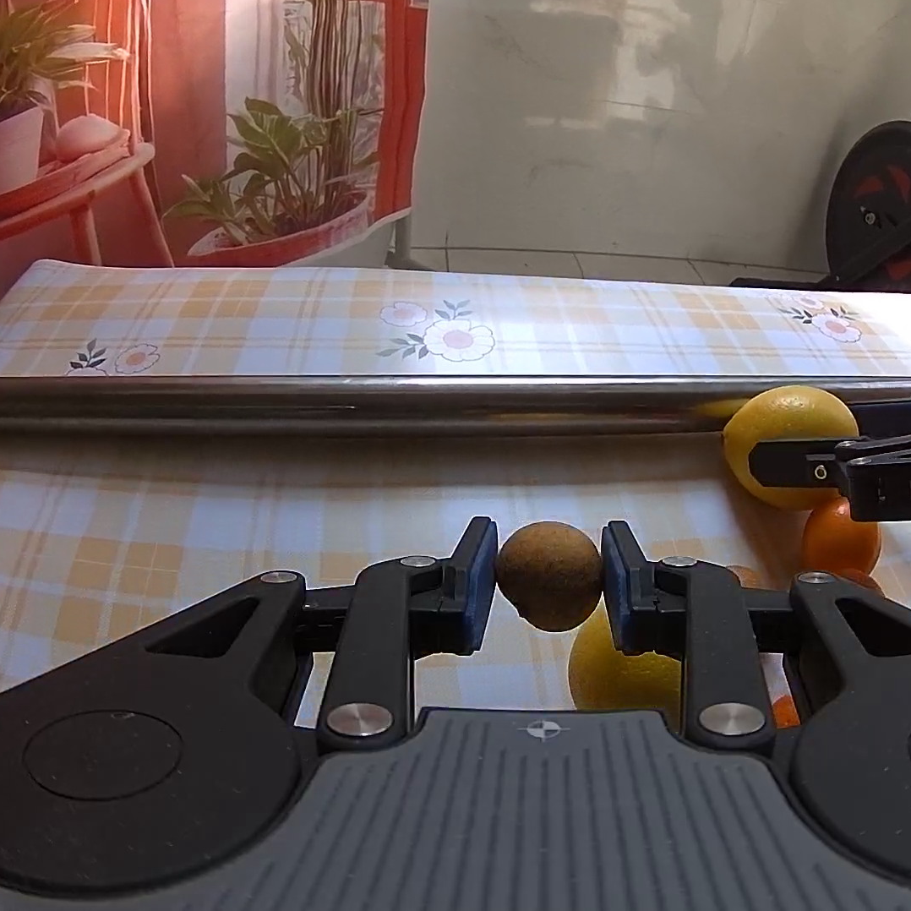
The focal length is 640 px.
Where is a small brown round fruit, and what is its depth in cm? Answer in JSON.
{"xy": [549, 570], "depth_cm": 13.6}
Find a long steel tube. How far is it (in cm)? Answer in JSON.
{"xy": [61, 405], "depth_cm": 22.9}
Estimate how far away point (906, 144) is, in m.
1.10
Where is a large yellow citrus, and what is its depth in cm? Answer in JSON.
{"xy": [779, 412], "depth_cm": 25.8}
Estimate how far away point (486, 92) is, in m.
1.19
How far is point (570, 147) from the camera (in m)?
1.31
